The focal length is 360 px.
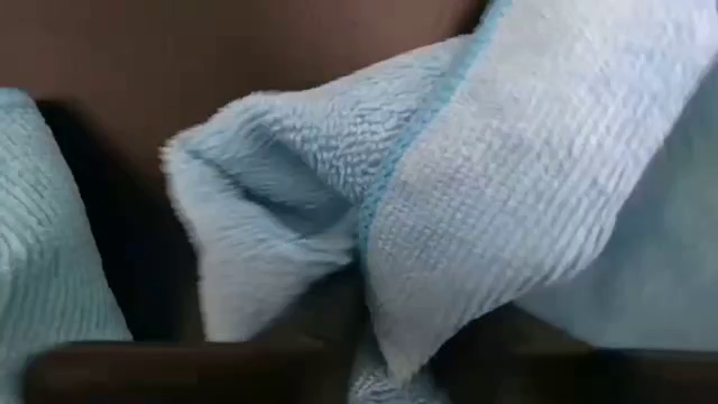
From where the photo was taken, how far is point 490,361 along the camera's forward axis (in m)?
0.062

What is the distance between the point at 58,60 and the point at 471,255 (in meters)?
0.105

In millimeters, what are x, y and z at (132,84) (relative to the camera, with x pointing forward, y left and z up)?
(88, 56, 30)

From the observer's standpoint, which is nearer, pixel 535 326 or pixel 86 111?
pixel 535 326

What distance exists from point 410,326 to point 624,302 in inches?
2.67

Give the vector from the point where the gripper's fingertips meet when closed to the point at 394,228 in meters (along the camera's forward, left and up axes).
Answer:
(-0.031, 0.003, 0.014)

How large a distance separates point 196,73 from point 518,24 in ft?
0.248

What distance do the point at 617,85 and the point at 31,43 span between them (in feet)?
0.426

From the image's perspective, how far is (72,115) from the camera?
3.58 inches

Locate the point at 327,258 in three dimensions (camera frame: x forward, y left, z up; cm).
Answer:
(8.4, 0.8, -1.2)

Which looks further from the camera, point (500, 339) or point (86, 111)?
point (86, 111)

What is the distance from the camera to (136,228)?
0.099 m

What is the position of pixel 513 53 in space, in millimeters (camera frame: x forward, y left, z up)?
(77, -32, 32)

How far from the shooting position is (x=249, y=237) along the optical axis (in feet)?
0.279

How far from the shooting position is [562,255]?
72 millimetres

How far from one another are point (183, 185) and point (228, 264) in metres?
0.026

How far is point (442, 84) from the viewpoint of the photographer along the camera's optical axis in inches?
3.20

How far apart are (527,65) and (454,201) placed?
0.107 feet

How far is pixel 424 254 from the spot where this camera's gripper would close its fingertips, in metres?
0.034

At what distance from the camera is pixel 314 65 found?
3.55 inches

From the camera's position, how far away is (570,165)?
72mm

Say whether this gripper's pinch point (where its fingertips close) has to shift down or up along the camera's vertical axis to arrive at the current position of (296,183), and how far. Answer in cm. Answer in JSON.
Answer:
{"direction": "up", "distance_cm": 2.4}

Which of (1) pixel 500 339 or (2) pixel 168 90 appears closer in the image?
(1) pixel 500 339

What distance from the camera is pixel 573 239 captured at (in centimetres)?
7.2

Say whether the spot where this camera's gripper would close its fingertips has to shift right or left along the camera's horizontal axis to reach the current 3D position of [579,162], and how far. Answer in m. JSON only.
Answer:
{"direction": "right", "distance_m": 0.033}
